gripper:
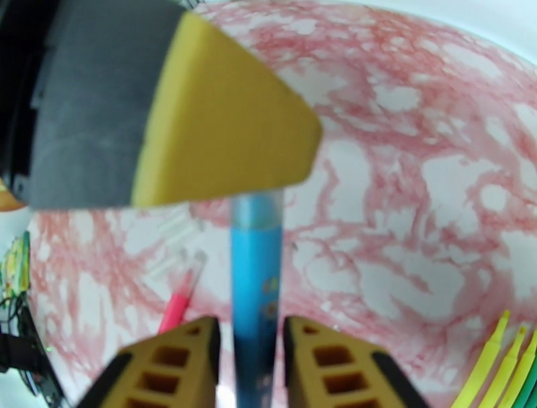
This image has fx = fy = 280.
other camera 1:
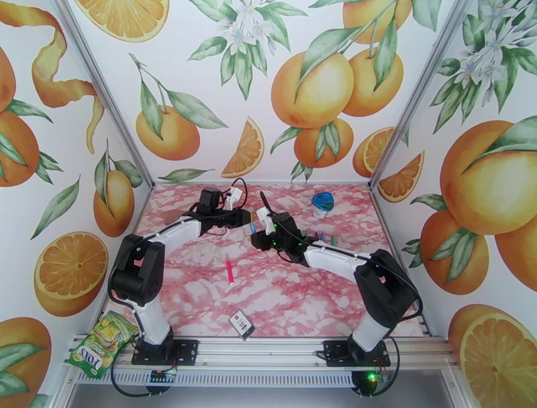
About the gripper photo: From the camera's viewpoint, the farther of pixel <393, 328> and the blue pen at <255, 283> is pixel <393, 328>.
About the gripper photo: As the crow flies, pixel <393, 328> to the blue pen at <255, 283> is 15.0 centimetres.
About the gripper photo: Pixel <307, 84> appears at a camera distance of 28.5 centimetres.
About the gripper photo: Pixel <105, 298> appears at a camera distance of 27.2 centimetres.
